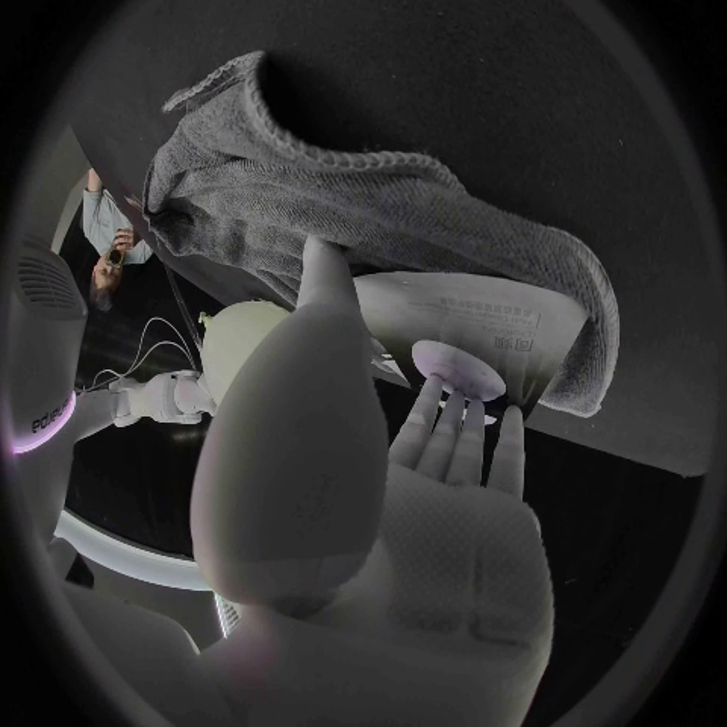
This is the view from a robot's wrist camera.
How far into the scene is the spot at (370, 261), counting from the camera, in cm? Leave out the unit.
10.8
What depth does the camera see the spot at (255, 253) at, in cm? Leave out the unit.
12.8
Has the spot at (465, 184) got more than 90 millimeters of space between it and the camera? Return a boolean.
False
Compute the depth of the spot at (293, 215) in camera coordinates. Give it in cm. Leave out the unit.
8.2
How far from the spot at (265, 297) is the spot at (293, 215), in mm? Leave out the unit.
230
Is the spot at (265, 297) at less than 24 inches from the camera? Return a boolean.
True
